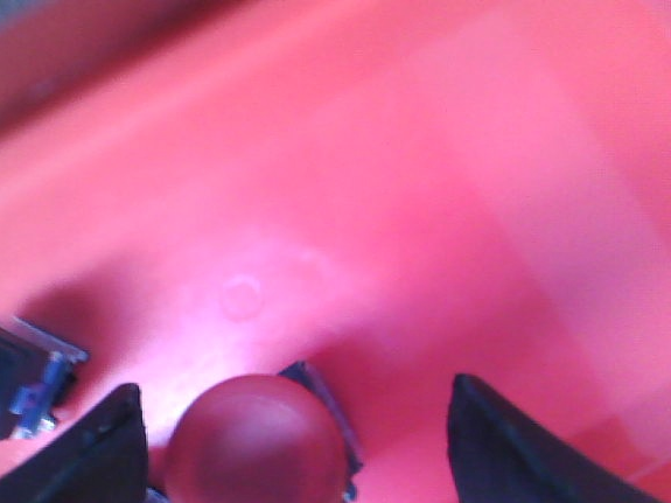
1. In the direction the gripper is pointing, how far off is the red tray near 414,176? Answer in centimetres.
roughly 9.9 cm
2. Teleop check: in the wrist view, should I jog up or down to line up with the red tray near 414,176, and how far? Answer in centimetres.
up: 3.0 cm
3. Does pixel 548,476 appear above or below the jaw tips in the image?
below
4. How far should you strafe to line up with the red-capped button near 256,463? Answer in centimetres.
left: 1.1 cm
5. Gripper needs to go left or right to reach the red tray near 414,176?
right
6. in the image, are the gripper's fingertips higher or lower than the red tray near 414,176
lower
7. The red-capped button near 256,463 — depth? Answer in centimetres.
roughly 11.6 cm
